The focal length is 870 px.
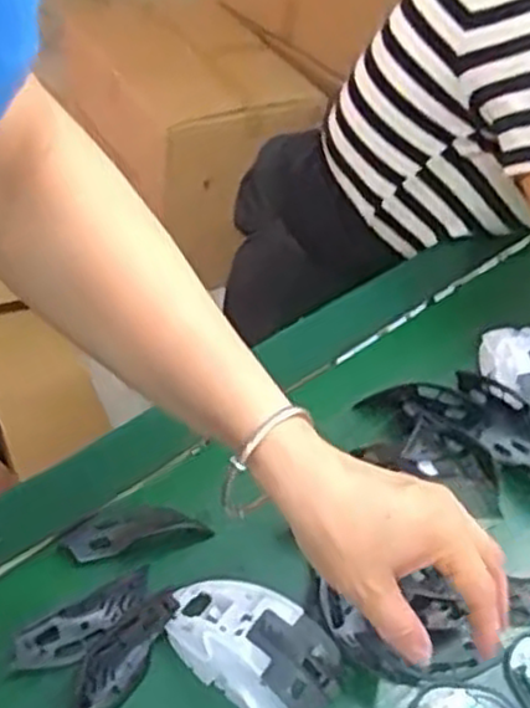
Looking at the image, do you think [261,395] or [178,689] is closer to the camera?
[261,395]

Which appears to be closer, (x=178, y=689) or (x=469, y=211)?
(x=178, y=689)

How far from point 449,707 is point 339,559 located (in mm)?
186

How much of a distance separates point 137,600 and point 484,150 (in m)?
0.517

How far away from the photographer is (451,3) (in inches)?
31.30

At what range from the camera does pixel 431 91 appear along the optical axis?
0.823 m

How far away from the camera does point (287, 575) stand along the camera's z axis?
1.877ft

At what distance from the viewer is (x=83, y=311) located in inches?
16.66

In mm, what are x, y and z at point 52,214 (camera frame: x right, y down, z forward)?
(-97, -62, 406)

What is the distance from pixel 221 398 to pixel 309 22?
168.0cm

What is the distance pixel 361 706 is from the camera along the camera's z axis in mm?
523

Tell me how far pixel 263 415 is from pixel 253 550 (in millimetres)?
199

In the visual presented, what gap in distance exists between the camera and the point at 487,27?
770 mm

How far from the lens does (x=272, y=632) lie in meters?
0.500

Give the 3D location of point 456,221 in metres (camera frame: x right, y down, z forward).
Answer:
(0.178, -0.119, 0.876)

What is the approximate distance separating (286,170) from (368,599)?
0.716 metres

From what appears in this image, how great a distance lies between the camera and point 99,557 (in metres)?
0.557

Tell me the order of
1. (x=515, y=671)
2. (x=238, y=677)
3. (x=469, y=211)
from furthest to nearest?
(x=469, y=211)
(x=515, y=671)
(x=238, y=677)

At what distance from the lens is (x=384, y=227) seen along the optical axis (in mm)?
916

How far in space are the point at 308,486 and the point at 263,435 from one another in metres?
0.032

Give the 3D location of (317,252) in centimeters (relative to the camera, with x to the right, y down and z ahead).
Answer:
(5.4, -10.4, 98.5)

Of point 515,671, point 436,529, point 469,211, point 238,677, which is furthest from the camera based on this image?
point 469,211

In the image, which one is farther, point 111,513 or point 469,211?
point 469,211
